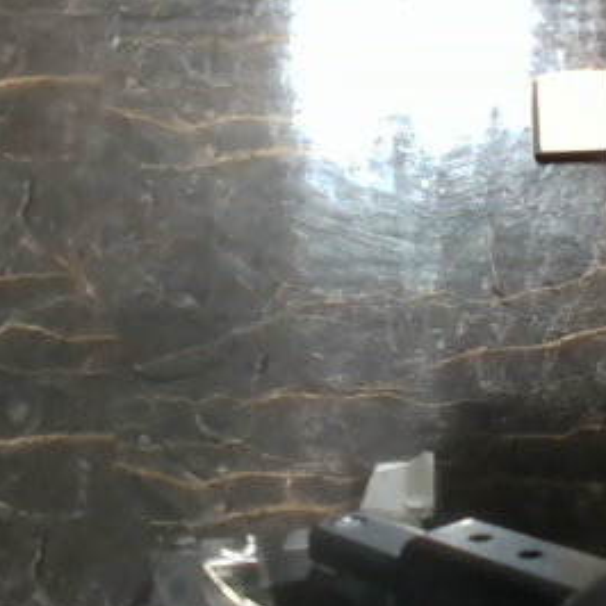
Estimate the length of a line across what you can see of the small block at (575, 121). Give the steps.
Real size ~ 3.1 cm
Edge pixels: (575, 71), (575, 153)
Apparent size = 153 - 71 = 82 px
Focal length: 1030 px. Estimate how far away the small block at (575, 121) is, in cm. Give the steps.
Depth = focal length * real size / apparent size = 1030 * 3.1 / 82 = 38.9 cm
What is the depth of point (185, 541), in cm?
42.6
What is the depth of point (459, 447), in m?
0.424
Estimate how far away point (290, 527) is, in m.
0.425
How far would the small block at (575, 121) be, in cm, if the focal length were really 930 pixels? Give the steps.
Depth = focal length * real size / apparent size = 930 * 3.1 / 82 = 35.2 cm
